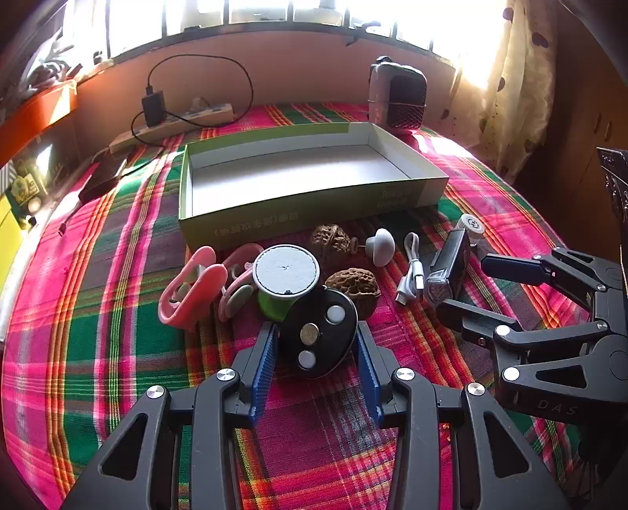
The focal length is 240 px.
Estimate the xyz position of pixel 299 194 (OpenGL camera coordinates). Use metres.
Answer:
(-0.010, 0.048, -0.156)

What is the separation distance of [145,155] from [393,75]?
41.1 centimetres

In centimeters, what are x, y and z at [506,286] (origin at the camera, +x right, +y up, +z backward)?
(17.0, -1.8, -16.3)

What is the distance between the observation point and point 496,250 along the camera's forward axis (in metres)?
0.191

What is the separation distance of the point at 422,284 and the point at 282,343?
0.300 feet

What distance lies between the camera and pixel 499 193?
0.278m

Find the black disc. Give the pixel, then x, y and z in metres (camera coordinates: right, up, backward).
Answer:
(318, 332), at (0.002, -0.030, -0.106)

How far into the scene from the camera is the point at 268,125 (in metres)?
0.355

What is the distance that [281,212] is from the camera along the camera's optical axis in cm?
16.1

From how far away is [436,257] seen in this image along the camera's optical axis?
0.165 metres

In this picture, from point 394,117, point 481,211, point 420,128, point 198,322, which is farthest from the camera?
point 420,128

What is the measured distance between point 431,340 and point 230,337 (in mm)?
120

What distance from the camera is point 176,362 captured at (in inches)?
4.46

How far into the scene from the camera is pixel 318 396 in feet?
0.361

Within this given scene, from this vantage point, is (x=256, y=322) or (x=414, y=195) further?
(x=414, y=195)

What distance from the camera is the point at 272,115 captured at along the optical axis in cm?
39.7

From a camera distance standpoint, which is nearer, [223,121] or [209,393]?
[209,393]

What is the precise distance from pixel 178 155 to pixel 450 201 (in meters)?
0.353

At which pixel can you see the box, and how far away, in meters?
(309, 208), 0.169 meters
